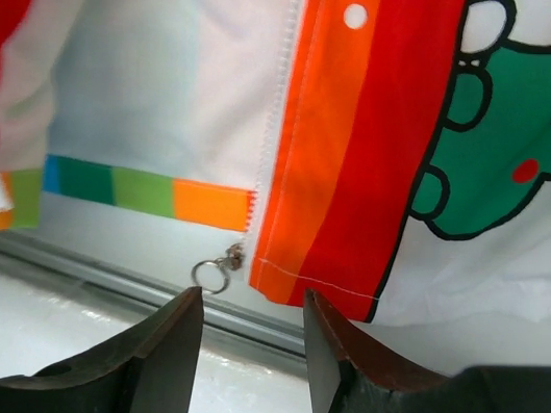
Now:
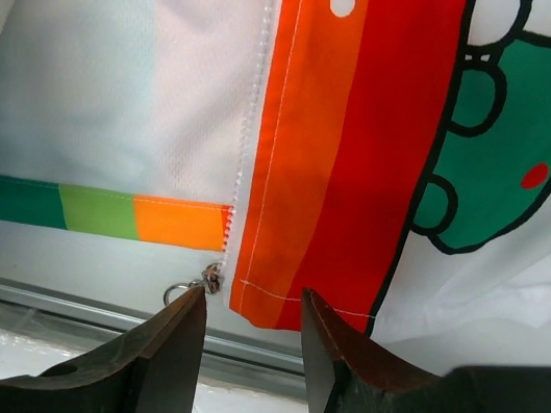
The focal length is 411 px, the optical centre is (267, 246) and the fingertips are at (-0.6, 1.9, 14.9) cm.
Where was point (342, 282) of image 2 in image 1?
[348, 263]
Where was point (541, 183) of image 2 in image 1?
[532, 178]
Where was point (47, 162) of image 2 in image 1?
[102, 146]
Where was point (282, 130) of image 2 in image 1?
[300, 125]
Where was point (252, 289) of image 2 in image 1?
[269, 267]
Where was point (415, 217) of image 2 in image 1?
[413, 204]
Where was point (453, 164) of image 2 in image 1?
[447, 156]
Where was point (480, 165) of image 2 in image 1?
[472, 158]
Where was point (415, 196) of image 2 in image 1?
[413, 185]
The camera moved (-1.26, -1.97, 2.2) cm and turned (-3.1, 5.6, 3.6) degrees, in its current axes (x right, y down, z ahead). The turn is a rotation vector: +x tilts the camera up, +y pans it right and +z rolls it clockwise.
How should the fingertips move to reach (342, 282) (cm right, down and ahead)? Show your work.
In image 1: (348, 263)
Lens distortion: small
Corrected for the turn = (348, 263) rotated by (3.1, -5.6, -3.6) degrees = (307, 237)
Shift in y = 237 - 282 = -45 px
Pixels from centre = 237 - 246 = -9 px
Depth = (focal length × move down - pixels from centre × move ahead) / shift = (411 × (-1.97) - (-9) × 2.2) / (-45) = (-809.67 - (-19.8)) / (-45) = -789.87 / (-45) = 17.6 cm
Right of the camera = (x - centre x) × depth / focal length = (342 - 267) × 17.6 / 411 = 3.2 cm
Down from the camera = (y - centre y) × depth / focal length = (282 - 246) × 17.6 / 411 = 1.5 cm
From the fingertips = (right, down, depth) - fingertips = (3.2, 1.5, 17.6) - (-0.6, 1.9, 14.9) = (3.8, -0.4, 2.7) cm
Between the fingers? no
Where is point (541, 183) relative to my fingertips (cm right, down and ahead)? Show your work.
In image 1: (532, 178)
Lens distortion: small
Corrected for the turn = (532, 178) rotated by (3.1, -5.6, -3.6) degrees = (476, 145)
Shift in x = 476 - 541 = -65 px
Pixels from centre = 476 - 267 = 209 px
Depth = (focal length × move right - pixels from centre × move ahead) / shift = (411 × (-1.26) - 209 × 2.2) / (-65) = (-517.86 - 459.8) / (-65) = -977.66 / (-65) = 15.0 cm
Right of the camera = (x - centre x) × depth / focal length = (541 - 267) × 15.0 / 411 = 10.0 cm
Down from the camera = (y - centre y) × depth / focal length = (183 - 246) × 15.0 / 411 = -2.3 cm
From the fingertips = (right, down, depth) - fingertips = (10.0, -2.3, 15.0) - (-0.6, 1.9, 14.9) = (10.6, -4.2, 0.1) cm
Between the fingers? no
